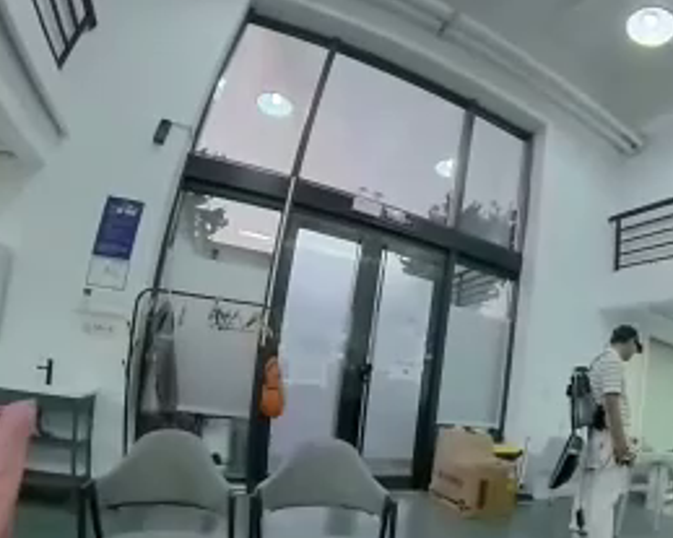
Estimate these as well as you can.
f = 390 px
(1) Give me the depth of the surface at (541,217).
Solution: 423 centimeters
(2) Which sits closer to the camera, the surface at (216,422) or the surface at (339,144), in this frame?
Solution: the surface at (216,422)
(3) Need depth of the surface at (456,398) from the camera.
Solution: 387 centimeters
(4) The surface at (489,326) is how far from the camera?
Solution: 415 centimeters
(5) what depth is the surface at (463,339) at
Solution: 403 centimeters
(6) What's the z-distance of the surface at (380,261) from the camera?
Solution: 396 centimeters
